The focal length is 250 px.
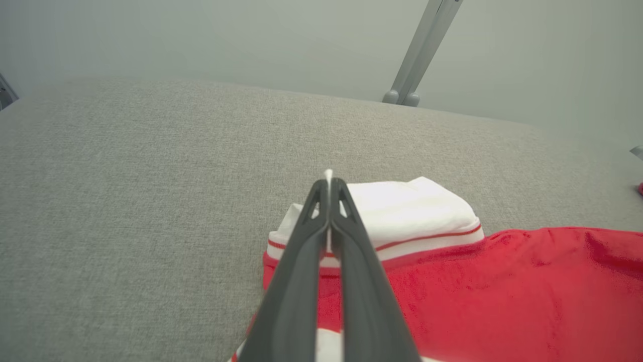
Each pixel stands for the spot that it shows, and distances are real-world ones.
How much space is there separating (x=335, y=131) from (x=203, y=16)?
421 mm

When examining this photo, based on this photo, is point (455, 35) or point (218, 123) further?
point (455, 35)

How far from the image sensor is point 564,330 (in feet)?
0.579

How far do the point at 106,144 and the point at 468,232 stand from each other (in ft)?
1.040

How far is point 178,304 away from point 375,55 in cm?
60.4

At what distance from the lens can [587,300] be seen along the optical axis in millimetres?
195

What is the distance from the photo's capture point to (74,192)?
182 millimetres

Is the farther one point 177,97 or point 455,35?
point 455,35

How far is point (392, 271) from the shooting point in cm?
18.2

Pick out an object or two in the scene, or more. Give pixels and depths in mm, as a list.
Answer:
- grey stand leg [417, 56]: 590 mm
- garment [502, 292]: 189 mm

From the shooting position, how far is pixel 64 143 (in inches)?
8.33

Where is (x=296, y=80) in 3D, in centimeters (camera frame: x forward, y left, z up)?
(60.6, 6.1, 23.4)

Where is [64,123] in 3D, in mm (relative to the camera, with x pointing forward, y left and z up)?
(228, 254, 50)

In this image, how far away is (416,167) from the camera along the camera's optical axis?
0.270 metres

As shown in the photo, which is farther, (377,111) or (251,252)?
(377,111)

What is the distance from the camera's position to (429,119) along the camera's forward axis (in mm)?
365

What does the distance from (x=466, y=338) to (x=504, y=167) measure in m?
0.229

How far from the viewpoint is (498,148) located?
1.099ft
